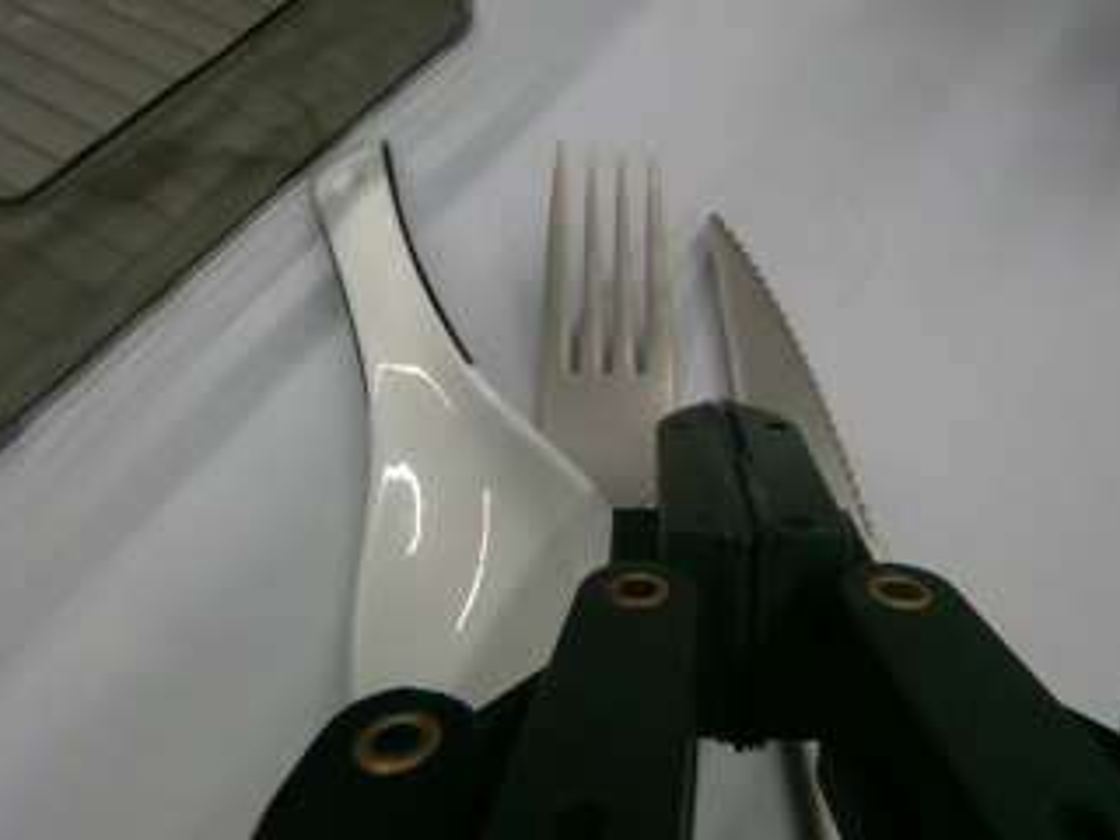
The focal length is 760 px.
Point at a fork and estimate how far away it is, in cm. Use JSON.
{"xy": [607, 372], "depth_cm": 14.1}
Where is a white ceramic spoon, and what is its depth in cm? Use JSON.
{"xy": [488, 516], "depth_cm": 12.2}
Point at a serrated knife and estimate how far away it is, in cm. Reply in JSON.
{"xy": [775, 383], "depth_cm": 13.8}
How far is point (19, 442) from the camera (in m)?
0.131
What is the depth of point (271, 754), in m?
0.110
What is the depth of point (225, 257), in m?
0.152
